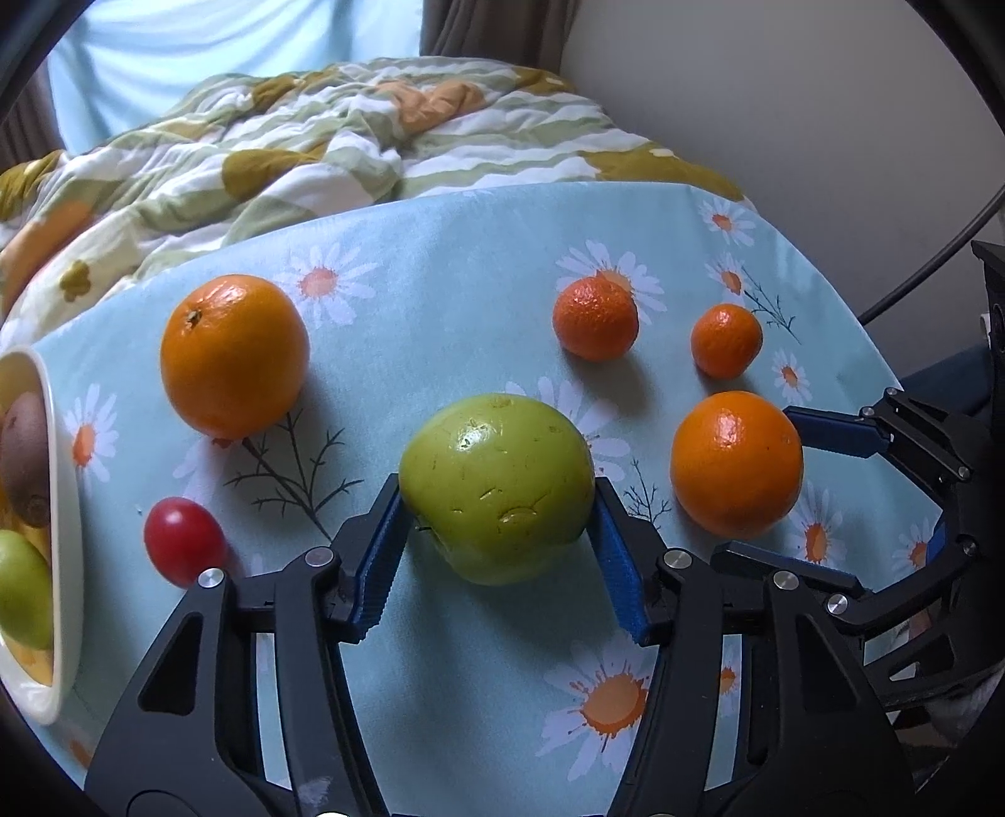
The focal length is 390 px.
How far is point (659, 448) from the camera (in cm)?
15.3
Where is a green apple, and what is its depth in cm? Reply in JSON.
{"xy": [497, 488], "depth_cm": 8.6}
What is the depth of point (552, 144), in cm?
58.9
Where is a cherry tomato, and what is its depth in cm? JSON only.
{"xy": [184, 541], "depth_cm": 8.4}
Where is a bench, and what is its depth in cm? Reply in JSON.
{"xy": [440, 264], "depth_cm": 18.0}
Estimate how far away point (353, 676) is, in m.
0.095
